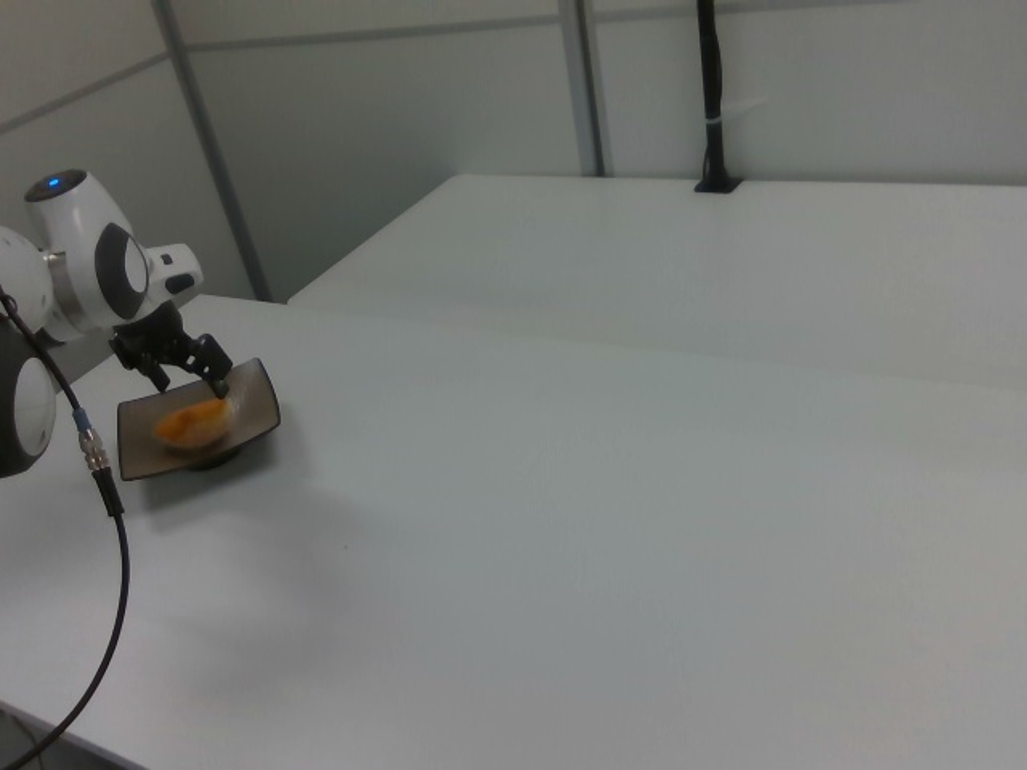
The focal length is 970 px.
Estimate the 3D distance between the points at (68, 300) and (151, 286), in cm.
14.3
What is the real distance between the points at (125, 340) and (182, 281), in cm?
10.8
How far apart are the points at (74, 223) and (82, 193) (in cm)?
3.7
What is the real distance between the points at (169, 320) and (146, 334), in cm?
3.2
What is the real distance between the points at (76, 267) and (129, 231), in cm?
11.6
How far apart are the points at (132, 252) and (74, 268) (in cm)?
6.9
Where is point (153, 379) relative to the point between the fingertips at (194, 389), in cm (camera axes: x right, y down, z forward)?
-5.1, -1.3, -1.3
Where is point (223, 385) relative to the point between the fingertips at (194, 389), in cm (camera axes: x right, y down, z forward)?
4.8, -0.4, -3.3
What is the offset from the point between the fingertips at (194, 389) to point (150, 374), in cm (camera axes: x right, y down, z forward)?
-5.3, -1.9, -1.7
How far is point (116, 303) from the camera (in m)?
1.013
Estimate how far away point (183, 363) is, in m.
1.226
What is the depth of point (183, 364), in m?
1.225
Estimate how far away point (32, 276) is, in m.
0.786
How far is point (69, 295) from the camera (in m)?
0.995
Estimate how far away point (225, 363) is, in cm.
124.1
